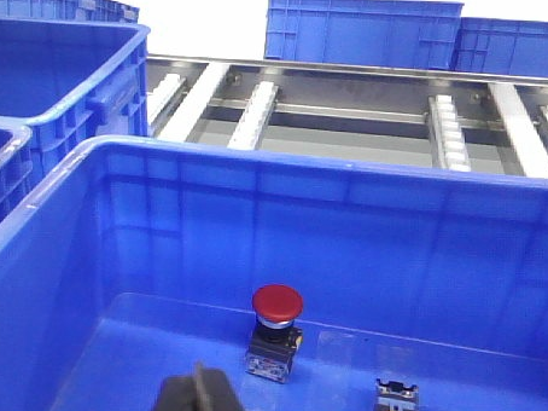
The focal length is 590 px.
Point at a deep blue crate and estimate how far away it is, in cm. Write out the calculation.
Pixel: (316, 29)
Opposite edges: (267, 27), (455, 36)
Span in the image = sqrt((455 - 267)^2 + (36 - 27)^2) = 188 px
True span ≈ 34.8 cm
Distance = focal length * true span / span in the image = 590 * 34.8 / 188 = 109.2 cm
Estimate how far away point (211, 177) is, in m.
0.453
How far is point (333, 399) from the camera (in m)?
0.445
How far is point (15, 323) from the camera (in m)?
0.372
